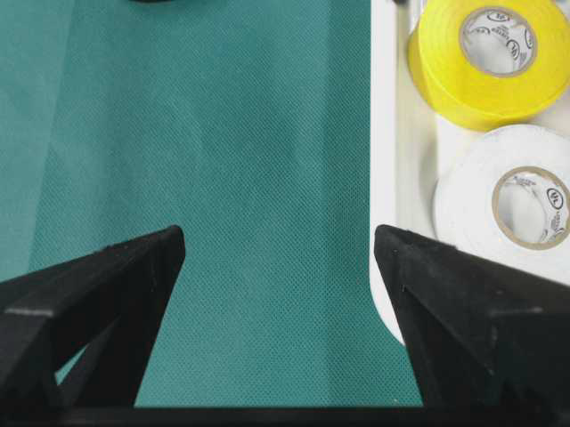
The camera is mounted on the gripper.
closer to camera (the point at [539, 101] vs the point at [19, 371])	The point at [19, 371]
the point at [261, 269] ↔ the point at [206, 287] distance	25 mm
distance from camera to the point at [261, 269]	253 mm
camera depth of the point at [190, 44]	275 mm
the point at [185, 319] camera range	245 mm
